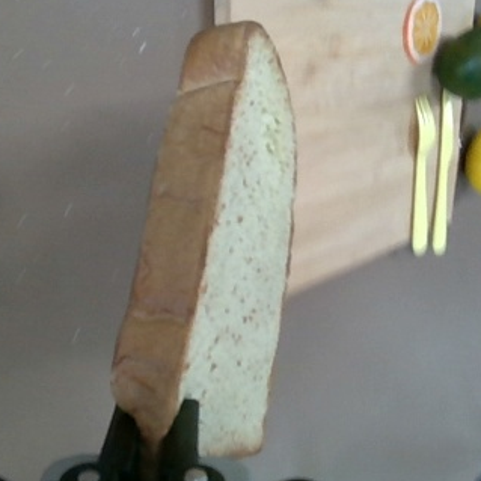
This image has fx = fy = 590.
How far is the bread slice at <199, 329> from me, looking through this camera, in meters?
Looks like 0.145 meters.
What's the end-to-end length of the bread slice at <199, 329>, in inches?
It measures roughly 4.0 inches.
